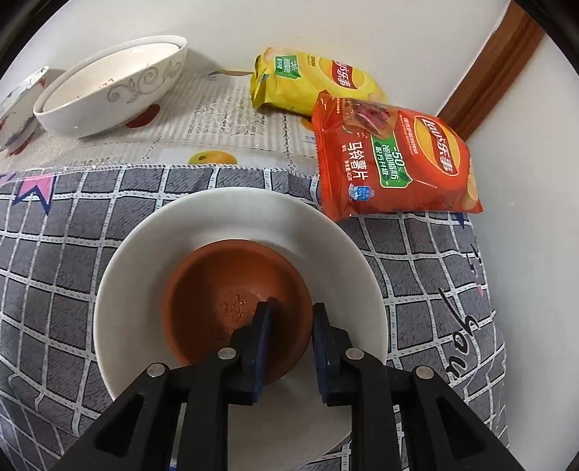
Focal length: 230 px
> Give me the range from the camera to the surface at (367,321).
9.3 cm
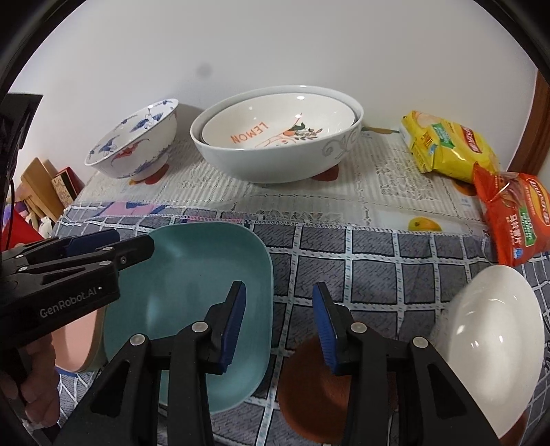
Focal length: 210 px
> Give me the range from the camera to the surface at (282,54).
22.3 cm
